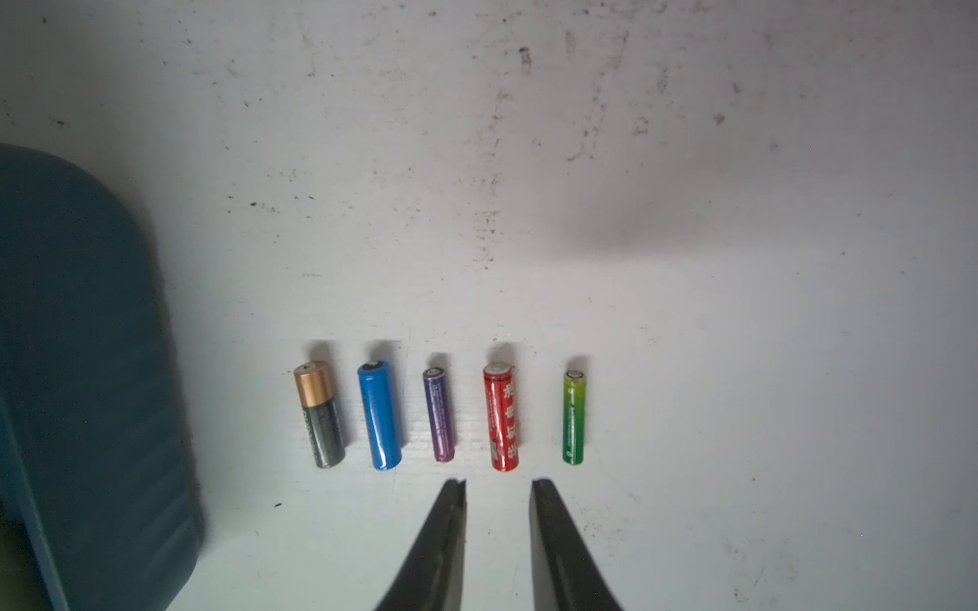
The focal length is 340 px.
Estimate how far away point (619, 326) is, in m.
0.16
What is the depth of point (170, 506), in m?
0.16
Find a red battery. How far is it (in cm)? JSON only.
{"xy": [497, 374], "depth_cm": 15.3}
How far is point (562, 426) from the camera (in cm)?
17.0
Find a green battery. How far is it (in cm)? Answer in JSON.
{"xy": [575, 383], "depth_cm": 15.6}
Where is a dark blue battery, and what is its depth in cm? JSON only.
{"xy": [375, 372], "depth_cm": 15.5}
